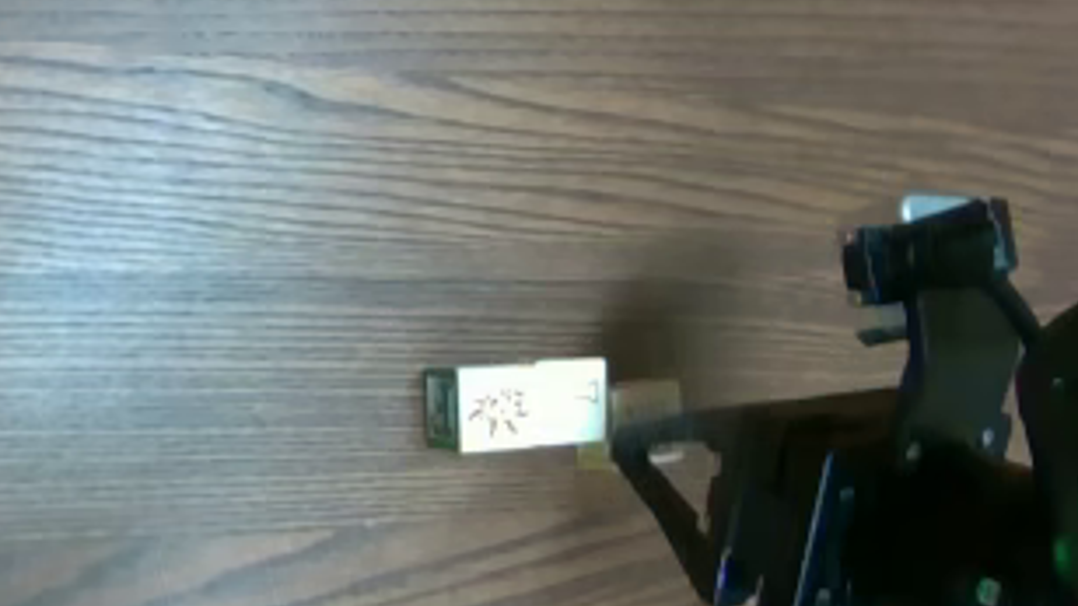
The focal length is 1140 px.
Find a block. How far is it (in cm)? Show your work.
Location: (498, 408)
Endpoints: (430, 413), (604, 400)
Apparent size = √((604 - 430)² + (413 - 400)²) = 174 px
Physical size ≈ 6.4 cm
Depth = focal length · physical size / apparent size = 1140 · 6.4 / 174 = 41.9 cm
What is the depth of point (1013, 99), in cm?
51.6
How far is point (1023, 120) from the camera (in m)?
0.52
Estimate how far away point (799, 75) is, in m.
0.47
